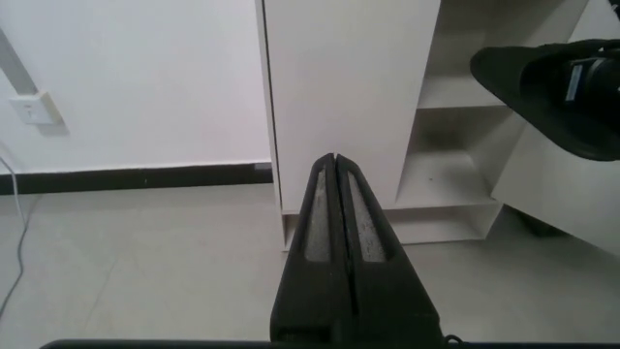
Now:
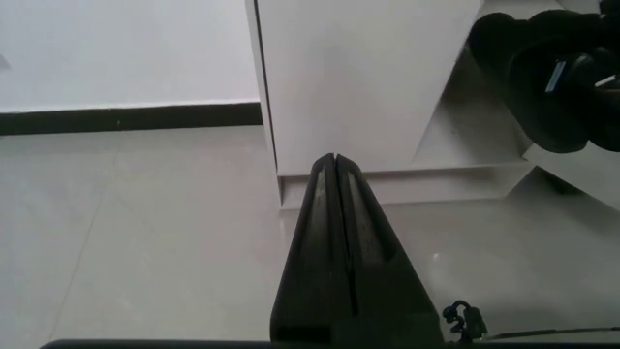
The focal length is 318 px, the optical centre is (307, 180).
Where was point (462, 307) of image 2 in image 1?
[455, 336]
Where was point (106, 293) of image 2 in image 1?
[122, 326]
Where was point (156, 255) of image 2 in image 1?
[171, 292]
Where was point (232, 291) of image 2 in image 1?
[239, 323]
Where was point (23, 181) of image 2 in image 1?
[58, 230]
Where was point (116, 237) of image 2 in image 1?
[136, 276]
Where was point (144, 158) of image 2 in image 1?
[166, 210]
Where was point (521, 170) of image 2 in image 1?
[493, 208]
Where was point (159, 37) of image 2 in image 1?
[189, 110]
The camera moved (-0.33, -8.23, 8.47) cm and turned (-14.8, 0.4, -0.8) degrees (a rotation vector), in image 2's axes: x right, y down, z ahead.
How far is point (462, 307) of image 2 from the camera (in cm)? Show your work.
In image 1: (455, 336)
Lens distortion: small
Without the rotation = (455, 336) rotated by (14.8, -0.4, 0.8) degrees = (438, 245)
Parallax in y = 245 - 307 = -62 px
Pixels from centre = 245 - 180 = 65 px
Depth = (focal length * move down - pixels from centre * move ahead) / parallax = (318 * (-8.23) - 65 * 8.47) / (-62) = (-2617.14 - 550.55) / (-62) = -3167.69 / (-62) = 51.1 cm
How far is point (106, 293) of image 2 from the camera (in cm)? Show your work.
In image 1: (122, 326)
Lens distortion: small
Without the rotation = (122, 326) rotated by (14.8, -0.4, 0.8) degrees = (132, 233)
Parallax in y = 233 - 293 = -60 px
Pixels from centre = 233 - 180 = 53 px
Depth = (focal length * move down - pixels from centre * move ahead) / parallax = (318 * (-8.23) - 53 * 8.47) / (-60) = (-2617.14 - 448.91) / (-60) = -3066.05 / (-60) = 51.1 cm
